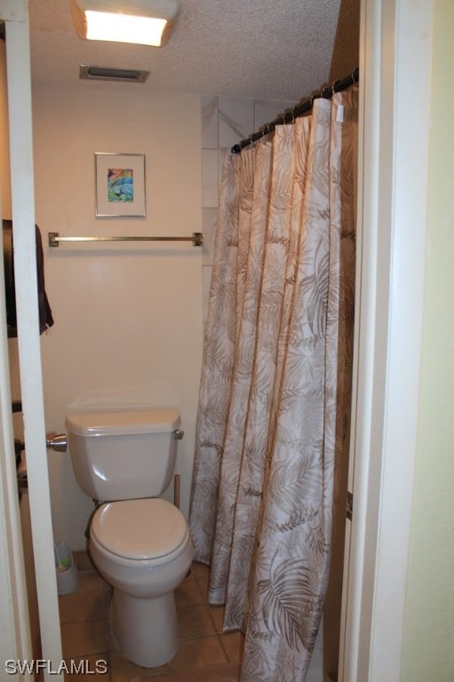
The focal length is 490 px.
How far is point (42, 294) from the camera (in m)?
1.06
